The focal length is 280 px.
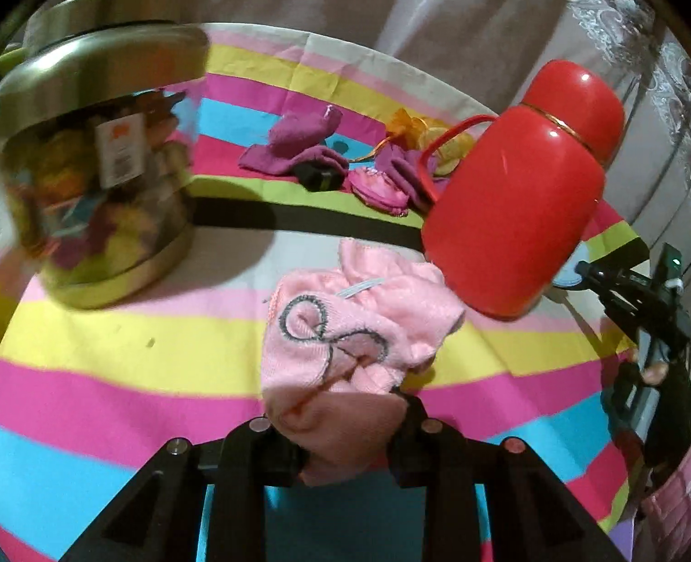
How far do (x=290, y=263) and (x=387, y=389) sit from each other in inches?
5.13

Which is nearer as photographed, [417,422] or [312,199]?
[417,422]

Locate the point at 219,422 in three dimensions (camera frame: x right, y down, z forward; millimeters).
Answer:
(-57, 64, 108)

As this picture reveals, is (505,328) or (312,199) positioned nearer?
(505,328)

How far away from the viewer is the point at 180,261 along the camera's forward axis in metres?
0.161

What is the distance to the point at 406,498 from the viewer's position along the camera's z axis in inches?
4.22

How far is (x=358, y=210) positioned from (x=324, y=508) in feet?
0.803

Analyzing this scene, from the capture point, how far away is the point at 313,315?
0.075 metres

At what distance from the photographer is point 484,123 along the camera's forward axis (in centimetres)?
39.3

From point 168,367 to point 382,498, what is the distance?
12.3 cm

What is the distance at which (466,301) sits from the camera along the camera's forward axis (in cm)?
21.7

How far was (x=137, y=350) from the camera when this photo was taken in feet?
0.370

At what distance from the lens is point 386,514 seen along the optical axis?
0.099 m

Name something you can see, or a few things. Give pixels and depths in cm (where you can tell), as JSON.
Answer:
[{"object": "pink pouch", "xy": [377, 192], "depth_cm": 28.1}, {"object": "orange mesh bag", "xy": [416, 128]}, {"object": "pink sock", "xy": [348, 339], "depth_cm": 7.4}, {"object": "striped tablecloth", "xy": [119, 348], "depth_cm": 10.9}]

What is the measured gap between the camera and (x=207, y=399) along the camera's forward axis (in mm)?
113

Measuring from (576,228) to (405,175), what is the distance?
0.640 feet

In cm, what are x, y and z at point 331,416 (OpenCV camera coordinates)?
(-0.4, 3.6, 6.9)
